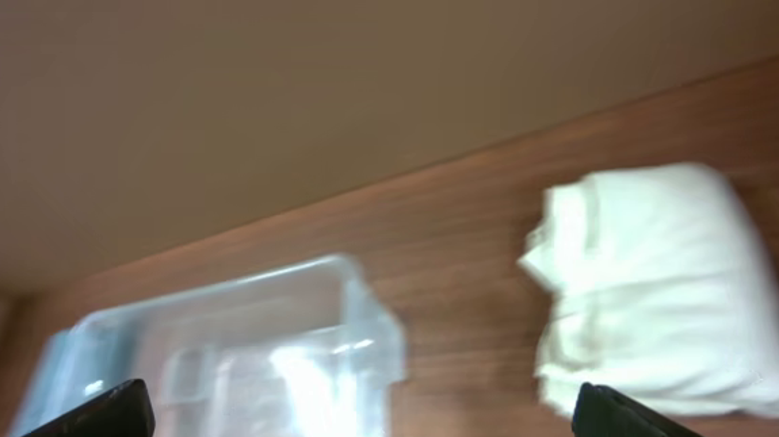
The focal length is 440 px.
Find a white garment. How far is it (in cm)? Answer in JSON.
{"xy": [668, 332], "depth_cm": 29.3}
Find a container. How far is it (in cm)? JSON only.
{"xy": [264, 353], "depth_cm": 53.6}
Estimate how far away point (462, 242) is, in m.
0.478
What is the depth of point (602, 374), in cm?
29.8
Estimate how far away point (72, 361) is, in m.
0.644
